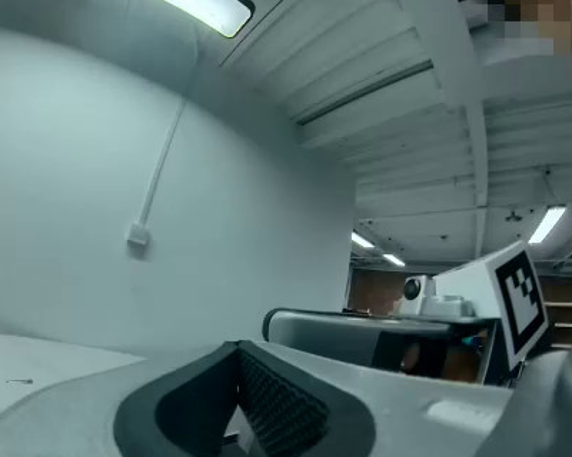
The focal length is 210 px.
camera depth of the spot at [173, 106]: 3.4ft
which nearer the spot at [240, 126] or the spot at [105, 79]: The spot at [105, 79]
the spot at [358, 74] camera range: 4.2ft
